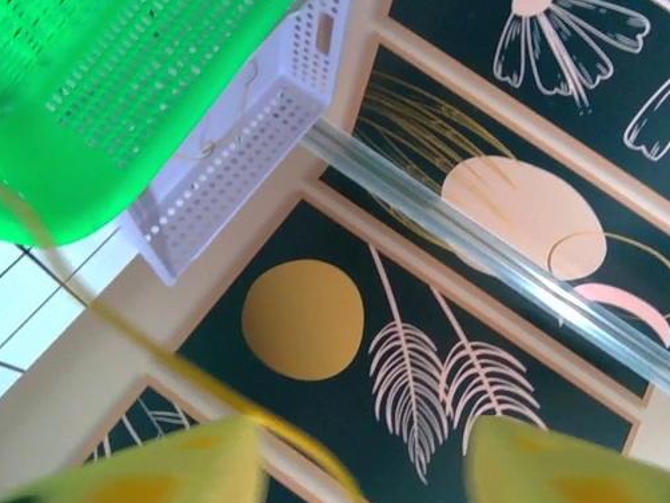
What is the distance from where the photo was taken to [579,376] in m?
0.788

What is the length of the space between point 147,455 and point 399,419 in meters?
0.701

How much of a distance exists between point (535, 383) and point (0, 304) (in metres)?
0.688

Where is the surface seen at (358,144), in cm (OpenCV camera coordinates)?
(3.8, -17.0, 83.9)

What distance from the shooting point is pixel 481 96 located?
2.029 ft

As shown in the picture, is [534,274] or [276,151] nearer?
[276,151]

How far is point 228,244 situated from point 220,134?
0.576 ft

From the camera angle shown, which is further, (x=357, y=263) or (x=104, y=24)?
(x=357, y=263)

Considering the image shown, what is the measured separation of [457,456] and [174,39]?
626 millimetres

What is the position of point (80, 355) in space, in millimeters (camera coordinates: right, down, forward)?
(-330, 135, 698)

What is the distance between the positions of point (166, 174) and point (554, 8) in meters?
0.450

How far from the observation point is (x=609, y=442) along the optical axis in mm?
759

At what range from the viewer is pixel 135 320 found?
2.396ft

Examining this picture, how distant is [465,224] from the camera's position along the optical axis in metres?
0.829

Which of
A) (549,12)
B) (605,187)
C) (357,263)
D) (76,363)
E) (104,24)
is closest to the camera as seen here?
(104,24)

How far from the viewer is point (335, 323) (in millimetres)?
773

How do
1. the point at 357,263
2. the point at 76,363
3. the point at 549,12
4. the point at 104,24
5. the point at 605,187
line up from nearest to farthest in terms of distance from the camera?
the point at 104,24 < the point at 549,12 < the point at 605,187 < the point at 76,363 < the point at 357,263

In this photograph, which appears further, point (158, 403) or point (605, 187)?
point (158, 403)

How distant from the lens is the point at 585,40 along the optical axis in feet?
1.600

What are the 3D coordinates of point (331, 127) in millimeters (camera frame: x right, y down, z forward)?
(-5, -199, 845)

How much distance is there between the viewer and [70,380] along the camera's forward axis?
0.689m

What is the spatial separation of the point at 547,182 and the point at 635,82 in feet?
0.614

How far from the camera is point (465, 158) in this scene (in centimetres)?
72.0
